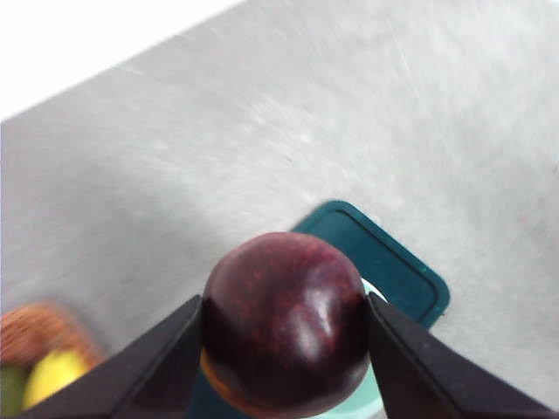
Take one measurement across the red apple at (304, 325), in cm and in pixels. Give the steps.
Physical size: about 4.7 cm
Endpoints: (203, 325), (364, 325)
Size in the image = 364 - 203 = 161 px
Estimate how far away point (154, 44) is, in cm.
57.7
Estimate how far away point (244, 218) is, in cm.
43.5
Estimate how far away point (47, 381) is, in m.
0.269
